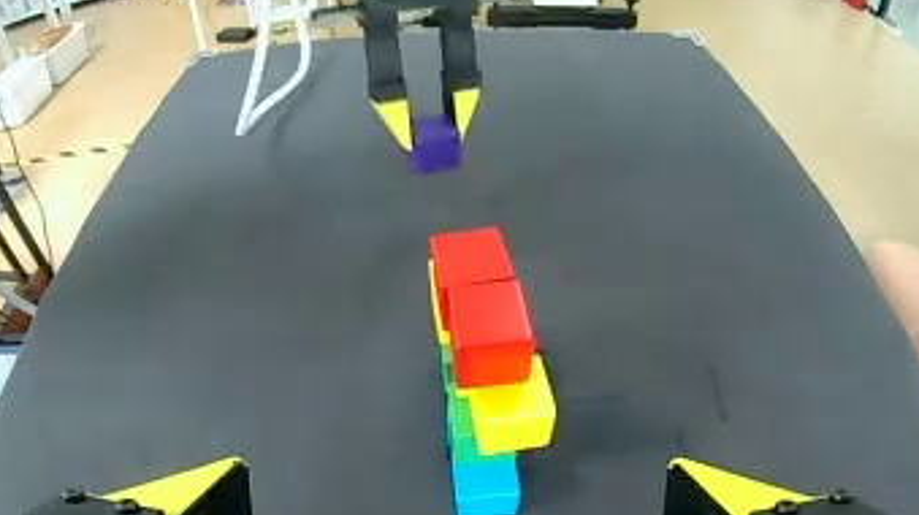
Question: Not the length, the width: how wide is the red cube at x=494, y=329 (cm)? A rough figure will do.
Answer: 3 centimeters

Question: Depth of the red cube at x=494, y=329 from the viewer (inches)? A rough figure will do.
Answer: 8 inches

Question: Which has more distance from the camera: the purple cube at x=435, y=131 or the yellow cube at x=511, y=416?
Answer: the purple cube

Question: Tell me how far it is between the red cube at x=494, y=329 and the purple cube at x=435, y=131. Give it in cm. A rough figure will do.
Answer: 20 centimeters

